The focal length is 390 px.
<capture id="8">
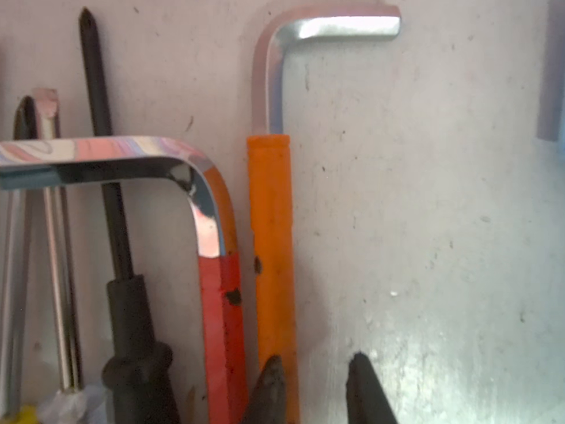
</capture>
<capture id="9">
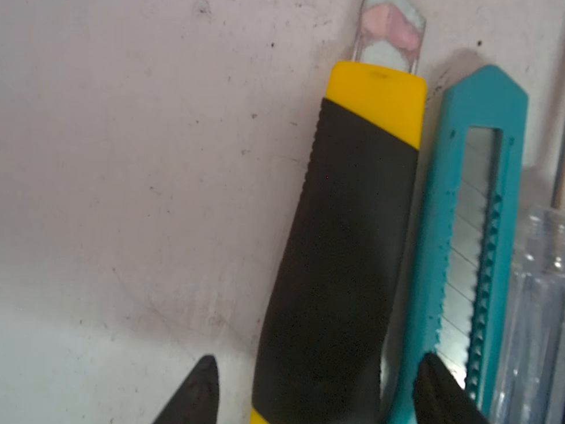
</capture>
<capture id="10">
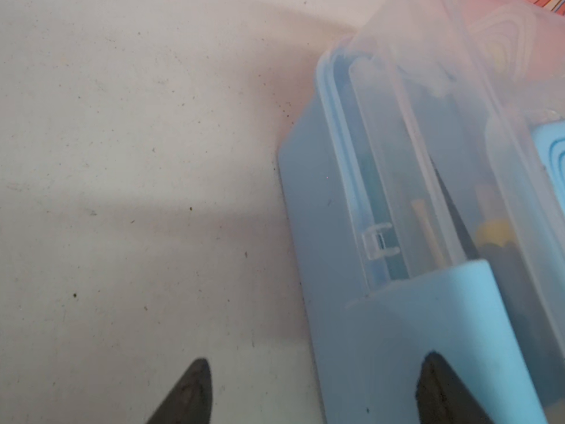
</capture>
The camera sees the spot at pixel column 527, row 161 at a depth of 10 centimetres.
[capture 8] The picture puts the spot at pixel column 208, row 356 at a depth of 11 centimetres.
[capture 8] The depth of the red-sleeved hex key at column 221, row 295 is 10 centimetres.
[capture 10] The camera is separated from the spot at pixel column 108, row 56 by 21 centimetres.
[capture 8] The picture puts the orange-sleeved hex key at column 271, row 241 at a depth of 10 centimetres.
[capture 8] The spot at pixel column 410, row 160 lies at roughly 11 centimetres from the camera.
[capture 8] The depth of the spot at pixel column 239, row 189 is 11 centimetres.
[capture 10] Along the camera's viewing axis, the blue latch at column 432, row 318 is 10 centimetres out.
